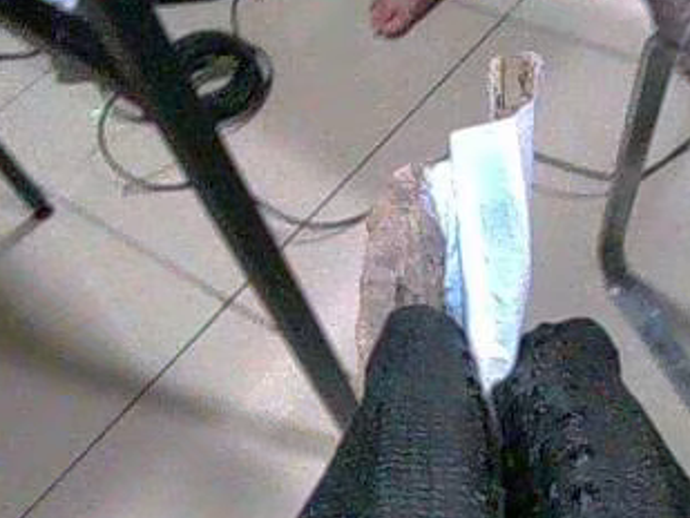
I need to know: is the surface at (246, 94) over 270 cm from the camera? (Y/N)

N

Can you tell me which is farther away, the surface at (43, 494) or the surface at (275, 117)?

That would be the surface at (275, 117).

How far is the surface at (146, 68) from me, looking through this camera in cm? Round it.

Estimated at 45 cm.

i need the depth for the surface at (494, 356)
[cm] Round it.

The surface at (494, 356) sits about 9 cm away.

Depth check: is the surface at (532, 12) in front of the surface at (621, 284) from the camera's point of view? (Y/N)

N

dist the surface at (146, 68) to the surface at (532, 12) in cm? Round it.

My estimate is 80 cm.

